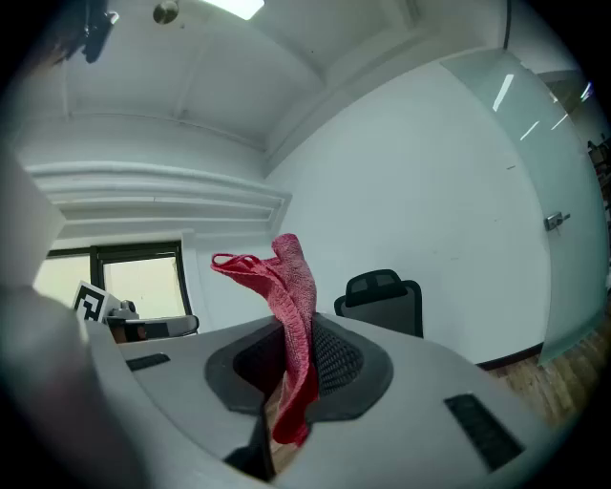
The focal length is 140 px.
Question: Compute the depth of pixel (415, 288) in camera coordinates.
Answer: 69.4 cm

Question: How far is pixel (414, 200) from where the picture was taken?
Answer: 84.8 cm

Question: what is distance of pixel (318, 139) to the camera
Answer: 133.6 cm

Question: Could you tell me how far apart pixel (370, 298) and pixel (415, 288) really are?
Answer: 27.2 cm

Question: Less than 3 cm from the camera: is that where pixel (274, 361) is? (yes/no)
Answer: no

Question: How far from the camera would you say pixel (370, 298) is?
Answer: 77.4 cm

